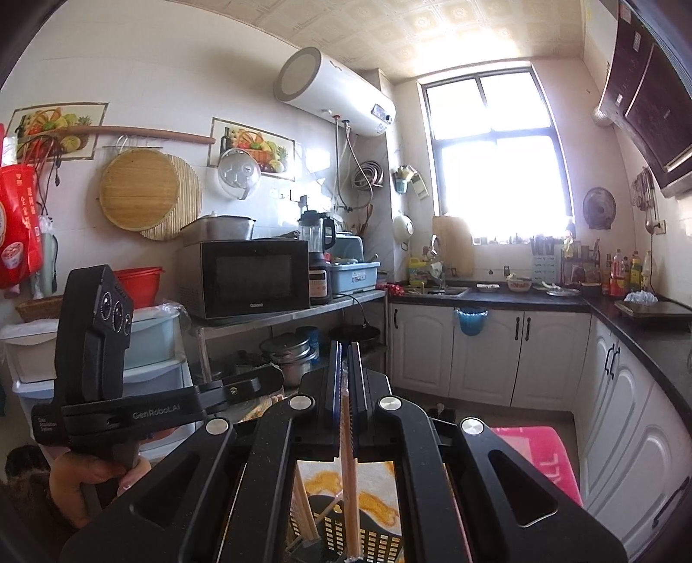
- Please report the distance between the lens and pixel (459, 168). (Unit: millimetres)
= 1897
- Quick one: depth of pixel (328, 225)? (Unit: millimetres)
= 1264
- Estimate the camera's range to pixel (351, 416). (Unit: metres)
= 0.076
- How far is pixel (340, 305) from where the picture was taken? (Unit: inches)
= 50.4
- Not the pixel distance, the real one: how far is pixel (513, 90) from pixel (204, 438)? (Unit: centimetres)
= 269.4
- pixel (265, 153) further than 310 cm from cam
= No
